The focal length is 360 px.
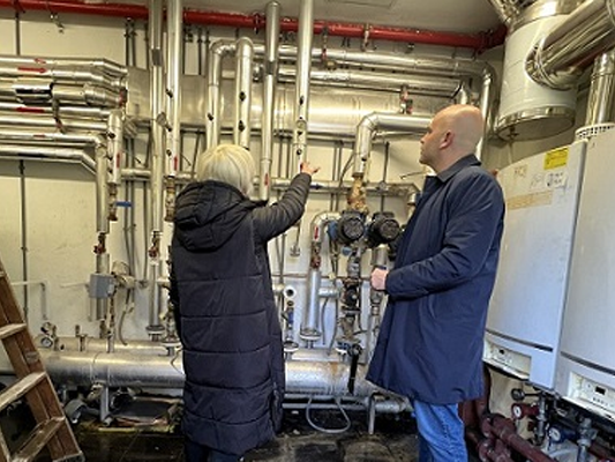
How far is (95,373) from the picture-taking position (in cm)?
209

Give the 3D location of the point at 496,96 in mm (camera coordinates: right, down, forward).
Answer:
(1229, -884, 2495)

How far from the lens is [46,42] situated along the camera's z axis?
228 cm

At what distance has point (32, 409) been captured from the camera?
1.66 m

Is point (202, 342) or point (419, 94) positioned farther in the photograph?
point (419, 94)

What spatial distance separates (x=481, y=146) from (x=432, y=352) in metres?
1.61

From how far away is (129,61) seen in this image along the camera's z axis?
236 cm

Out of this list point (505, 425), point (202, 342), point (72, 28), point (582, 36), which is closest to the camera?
point (202, 342)

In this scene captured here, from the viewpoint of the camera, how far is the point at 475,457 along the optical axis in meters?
2.12

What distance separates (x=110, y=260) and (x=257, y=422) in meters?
1.70

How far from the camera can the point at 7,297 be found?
161 centimetres

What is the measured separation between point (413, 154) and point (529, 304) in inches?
54.8

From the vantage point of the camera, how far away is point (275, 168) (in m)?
2.54

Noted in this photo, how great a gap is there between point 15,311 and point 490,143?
309cm

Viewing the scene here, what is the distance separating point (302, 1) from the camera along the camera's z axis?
2.07 meters

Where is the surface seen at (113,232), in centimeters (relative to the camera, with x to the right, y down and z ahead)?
(-136, 1, 242)

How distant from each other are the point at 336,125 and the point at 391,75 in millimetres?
487

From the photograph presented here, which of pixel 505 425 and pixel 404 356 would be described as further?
pixel 505 425

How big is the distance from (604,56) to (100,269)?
2755 mm

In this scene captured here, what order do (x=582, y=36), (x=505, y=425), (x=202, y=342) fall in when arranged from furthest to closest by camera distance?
(x=505, y=425) > (x=582, y=36) > (x=202, y=342)

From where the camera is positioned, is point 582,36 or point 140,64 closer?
point 582,36

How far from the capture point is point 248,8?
89.2 inches

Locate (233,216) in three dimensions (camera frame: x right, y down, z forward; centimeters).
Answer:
(-25, -5, 118)
